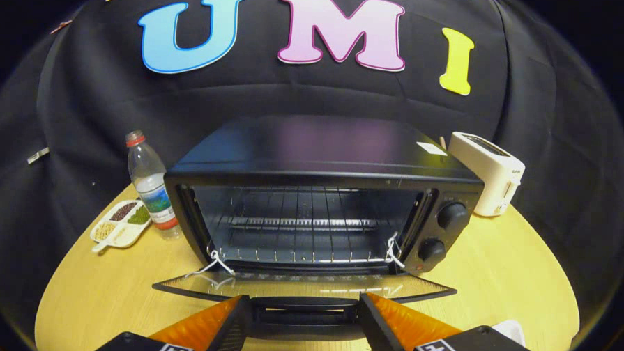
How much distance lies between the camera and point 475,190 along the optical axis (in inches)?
7.97

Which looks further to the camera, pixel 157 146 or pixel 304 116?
pixel 157 146

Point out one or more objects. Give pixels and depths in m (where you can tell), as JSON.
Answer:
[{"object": "divided snack tray", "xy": [121, 223], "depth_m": 0.342}, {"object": "water bottle", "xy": [152, 187]}, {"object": "toaster oven", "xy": [323, 196]}, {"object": "white toaster", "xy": [491, 170], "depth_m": 0.392}, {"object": "wooden table", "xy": [84, 307]}, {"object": "door handle", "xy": [304, 308], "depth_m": 0.125}]

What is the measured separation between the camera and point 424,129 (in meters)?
0.681

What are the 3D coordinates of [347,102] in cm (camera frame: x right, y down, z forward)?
(9.9, -24.1, 61.2)

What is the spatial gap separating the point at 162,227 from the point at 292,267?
0.236m

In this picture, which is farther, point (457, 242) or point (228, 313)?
point (457, 242)

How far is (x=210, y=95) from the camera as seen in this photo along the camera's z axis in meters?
0.547

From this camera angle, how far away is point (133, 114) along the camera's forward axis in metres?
0.514

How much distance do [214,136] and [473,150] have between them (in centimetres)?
53.8

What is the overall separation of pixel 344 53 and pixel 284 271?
610 mm

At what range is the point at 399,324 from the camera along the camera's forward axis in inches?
3.36

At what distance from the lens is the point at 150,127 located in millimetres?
549

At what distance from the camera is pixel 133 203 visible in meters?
0.406

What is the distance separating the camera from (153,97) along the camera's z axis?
50.9 centimetres

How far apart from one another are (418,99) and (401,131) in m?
0.406

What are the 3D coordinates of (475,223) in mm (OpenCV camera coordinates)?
(371, 108, 409)
